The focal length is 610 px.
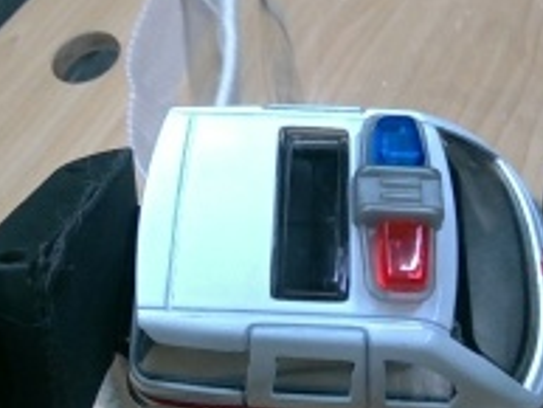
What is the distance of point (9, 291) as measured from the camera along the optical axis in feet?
0.231

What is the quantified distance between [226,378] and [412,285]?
1.10 inches

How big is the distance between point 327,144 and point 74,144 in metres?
0.331

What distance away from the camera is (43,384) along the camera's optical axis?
0.074m

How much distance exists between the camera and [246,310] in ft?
0.259

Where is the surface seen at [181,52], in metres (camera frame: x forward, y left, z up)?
(0.216, 0.031, 0.053)

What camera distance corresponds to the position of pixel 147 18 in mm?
216

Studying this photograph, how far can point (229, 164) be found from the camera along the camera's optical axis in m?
0.090

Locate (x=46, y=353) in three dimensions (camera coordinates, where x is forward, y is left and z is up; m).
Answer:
(0.073, 0.026, -0.018)

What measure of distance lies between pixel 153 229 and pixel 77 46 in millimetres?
392

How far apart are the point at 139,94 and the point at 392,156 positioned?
0.134m

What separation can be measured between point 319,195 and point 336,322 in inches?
0.74

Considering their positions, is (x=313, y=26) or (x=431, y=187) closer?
(x=431, y=187)

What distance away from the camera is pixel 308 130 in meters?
0.092

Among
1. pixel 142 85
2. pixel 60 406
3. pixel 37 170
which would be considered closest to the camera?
pixel 60 406

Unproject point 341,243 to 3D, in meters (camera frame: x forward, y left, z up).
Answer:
(0.083, -0.010, -0.005)

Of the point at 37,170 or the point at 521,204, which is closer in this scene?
the point at 521,204

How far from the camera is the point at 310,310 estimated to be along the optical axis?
0.257ft

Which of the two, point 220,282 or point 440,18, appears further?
point 440,18

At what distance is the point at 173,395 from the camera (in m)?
0.084

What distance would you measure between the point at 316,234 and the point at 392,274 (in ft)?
0.040

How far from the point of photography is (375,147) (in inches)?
3.42

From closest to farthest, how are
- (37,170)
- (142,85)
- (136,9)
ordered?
(142,85)
(37,170)
(136,9)
